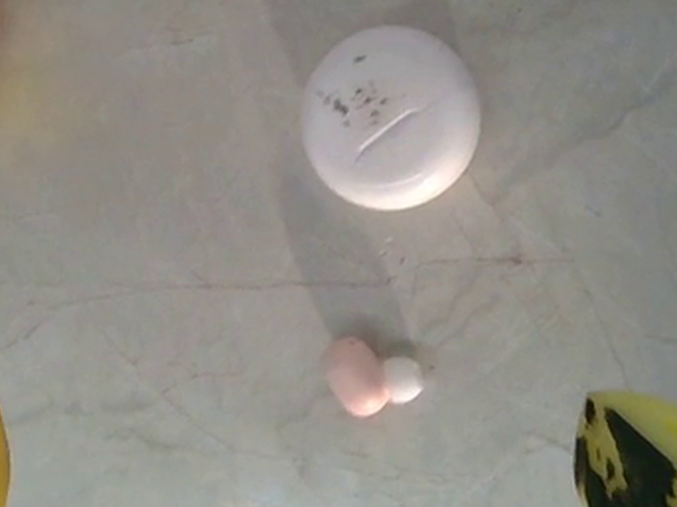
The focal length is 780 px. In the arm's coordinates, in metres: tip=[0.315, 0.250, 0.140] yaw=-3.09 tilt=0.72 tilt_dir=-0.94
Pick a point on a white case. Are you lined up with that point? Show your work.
White case: at (391, 119)
Where the gripper would land if it went straight down: (496, 327)
Offset right in the image ≈ -0.019 m
Offset up in the image ≈ 0.054 m
Image right, in the arm's axes = (cos(yaw), sin(yaw)) = (cos(-3.09), sin(-3.09)) = (-0.999, -0.052)
Image up, in the arm's axes = (-sin(yaw), cos(yaw)) = (0.052, -0.999)
Move = offset right × image right + offset up × image up = -0.019 × (-0.999, -0.052) + 0.054 × (0.052, -0.999) = (0.022, -0.053) m
Goal = tip + move = (0.315, 0.250) + (0.022, -0.053) = (0.337, 0.197) m
Distance to move = √(0.022² + (-0.053)²) = 0.057 m
Lined up (within 0.02 m)? 0.057 ≥ 0.02, so no
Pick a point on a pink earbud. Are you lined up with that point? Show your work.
Pink earbud: at (352, 377)
Where the gripper would land if it went straight down: (496, 327)
Offset right in the image ≈ -0.038 m
Offset up in the image ≈ -0.014 m
Image right, in the arm's axes = (cos(yaw), sin(yaw)) = (cos(-3.09), sin(-3.09)) = (-0.999, -0.052)
Image up, in the arm's axes = (-sin(yaw), cos(yaw)) = (0.052, -0.999)
Move = offset right × image right + offset up × image up = -0.038 × (-0.999, -0.052) + (-0.014) × (0.052, -0.999) = (0.037, 0.016) m
Goal = tip + move = (0.315, 0.250) + (0.037, 0.016) = (0.352, 0.266) m
Distance to move = √(0.037² + 0.016²) = 0.040 m
Lined up (within 0.02 m)? 0.040 ≥ 0.02, so no
